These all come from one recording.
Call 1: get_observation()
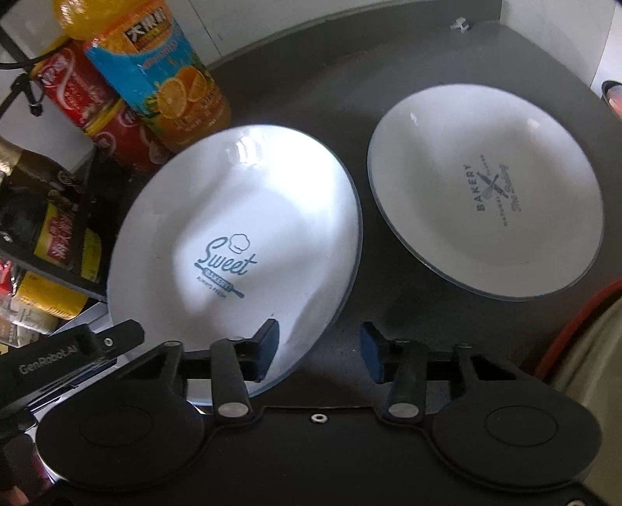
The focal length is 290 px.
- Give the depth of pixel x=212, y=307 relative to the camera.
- Its depth is about 20.3cm.
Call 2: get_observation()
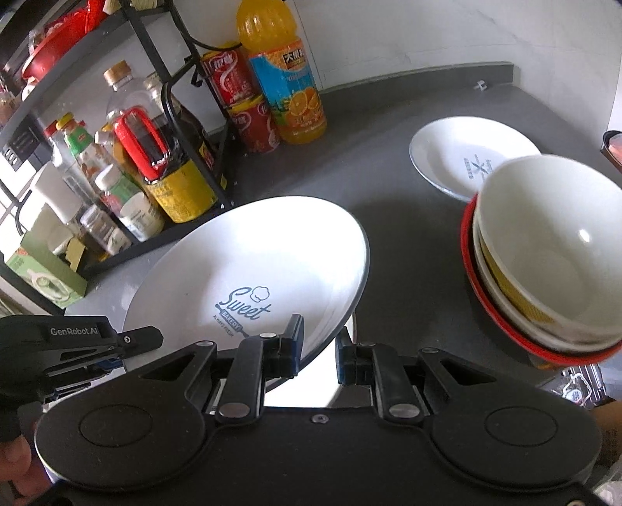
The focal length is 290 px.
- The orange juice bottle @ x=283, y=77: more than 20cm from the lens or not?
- yes
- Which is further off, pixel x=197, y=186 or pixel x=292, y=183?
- Pixel x=292, y=183 is the more distant one.
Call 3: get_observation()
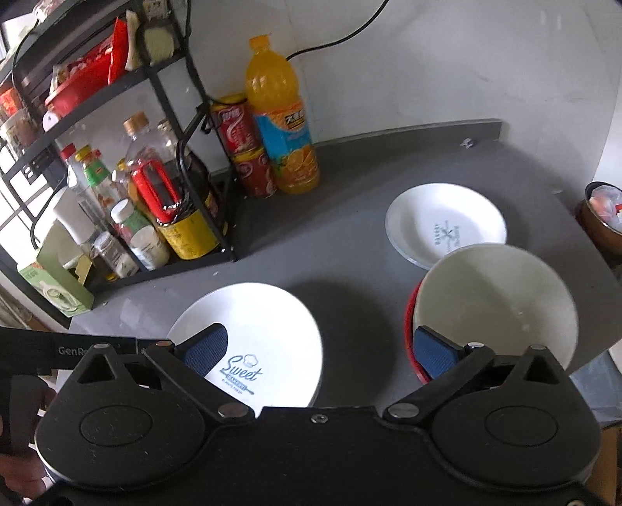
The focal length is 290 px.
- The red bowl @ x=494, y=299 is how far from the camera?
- 26.1cm.
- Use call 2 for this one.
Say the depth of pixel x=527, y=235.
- 20.3cm from the camera.
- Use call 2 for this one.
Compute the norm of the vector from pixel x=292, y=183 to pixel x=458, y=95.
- It's about 37.5cm.
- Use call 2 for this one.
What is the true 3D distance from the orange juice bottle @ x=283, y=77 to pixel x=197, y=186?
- Somewhere around 19.7cm.
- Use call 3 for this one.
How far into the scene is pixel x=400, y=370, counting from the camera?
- Pixel x=400, y=370 sits about 29.9cm away.
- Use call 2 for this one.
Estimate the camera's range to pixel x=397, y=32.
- About 38.9cm from the camera.
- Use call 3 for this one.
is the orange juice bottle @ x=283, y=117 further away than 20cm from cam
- yes
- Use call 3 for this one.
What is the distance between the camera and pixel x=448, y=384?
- Close to 6.5cm.
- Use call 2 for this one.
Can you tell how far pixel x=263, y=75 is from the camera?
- Maybe 36.1cm.
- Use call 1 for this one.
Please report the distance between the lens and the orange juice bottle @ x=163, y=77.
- It's about 18.6cm away.
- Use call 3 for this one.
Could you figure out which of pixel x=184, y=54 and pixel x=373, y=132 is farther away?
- Looks like pixel x=373, y=132.
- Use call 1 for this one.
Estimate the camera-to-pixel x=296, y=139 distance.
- Estimated at 19.9cm.
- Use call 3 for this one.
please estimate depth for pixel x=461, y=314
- It's roughly 26.7cm from the lens.
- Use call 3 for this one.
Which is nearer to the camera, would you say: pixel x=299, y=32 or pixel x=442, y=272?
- Pixel x=442, y=272 is closer.
